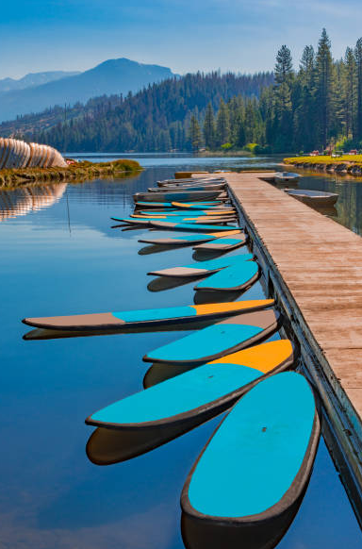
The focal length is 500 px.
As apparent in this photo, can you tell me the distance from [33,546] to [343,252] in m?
6.41

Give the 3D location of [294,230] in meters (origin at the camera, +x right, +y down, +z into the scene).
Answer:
(2.44, -0.94, 10.68)

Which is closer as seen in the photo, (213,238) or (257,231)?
(257,231)

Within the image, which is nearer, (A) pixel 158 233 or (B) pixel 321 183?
(A) pixel 158 233

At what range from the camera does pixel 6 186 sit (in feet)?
119

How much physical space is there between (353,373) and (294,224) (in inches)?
324

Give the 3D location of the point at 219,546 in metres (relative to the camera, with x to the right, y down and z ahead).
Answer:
(0.23, 1.66, 3.05)

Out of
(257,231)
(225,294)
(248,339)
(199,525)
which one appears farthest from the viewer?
(257,231)

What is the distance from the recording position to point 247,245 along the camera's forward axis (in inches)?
555

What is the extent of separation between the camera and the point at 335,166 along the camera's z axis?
154ft

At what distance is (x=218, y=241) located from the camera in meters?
12.8

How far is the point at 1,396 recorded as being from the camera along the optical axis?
5545 millimetres

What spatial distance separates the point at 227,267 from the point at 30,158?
3854cm

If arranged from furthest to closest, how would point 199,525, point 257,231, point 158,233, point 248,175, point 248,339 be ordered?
point 248,175 → point 158,233 → point 257,231 → point 248,339 → point 199,525

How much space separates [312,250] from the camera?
8.38 metres

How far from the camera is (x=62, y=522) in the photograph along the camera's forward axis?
11.6 ft

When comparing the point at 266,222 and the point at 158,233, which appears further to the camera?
the point at 158,233

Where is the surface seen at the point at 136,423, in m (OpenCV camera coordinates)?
(-0.34, 1.14, 3.81)

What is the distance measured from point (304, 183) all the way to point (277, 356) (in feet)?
96.9

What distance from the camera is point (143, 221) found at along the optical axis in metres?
16.1

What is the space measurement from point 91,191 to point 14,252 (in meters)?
18.2

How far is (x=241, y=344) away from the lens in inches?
221

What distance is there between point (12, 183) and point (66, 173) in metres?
7.59
